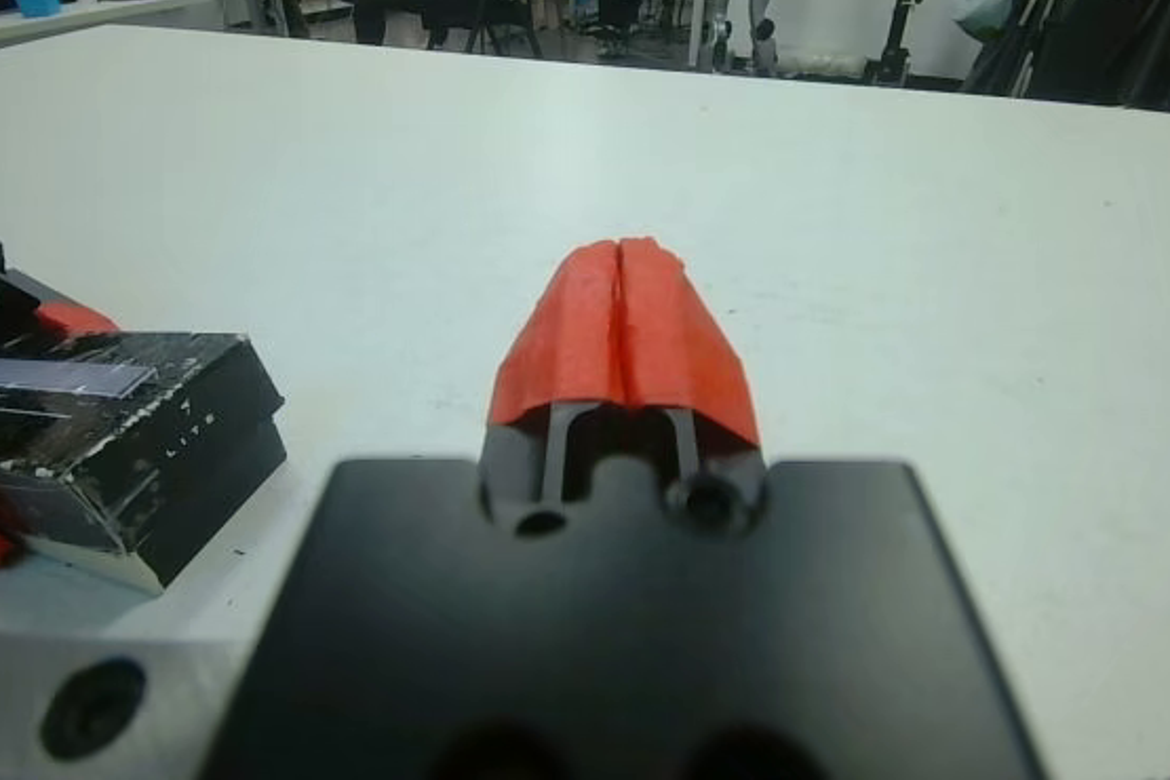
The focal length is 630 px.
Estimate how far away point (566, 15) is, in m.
3.539
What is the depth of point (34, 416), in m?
0.146
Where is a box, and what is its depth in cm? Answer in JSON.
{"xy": [110, 447], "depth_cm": 14.0}
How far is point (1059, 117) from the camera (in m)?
0.554
